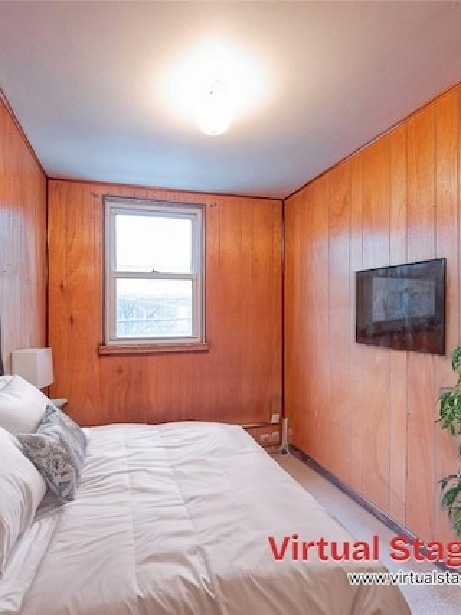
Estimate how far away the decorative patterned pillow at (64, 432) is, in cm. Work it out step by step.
Endpoints: (43, 416), (86, 455)
True span ≈ 27.9 cm
Span in pixels = √((86 − 43)² + (455 − 416)²) = 58 px
Focal length ≈ 370 px
Distance from the camera = focal length × true span ÷ span in pixels = 370 × 27.9 ÷ 58 = 178.0 cm
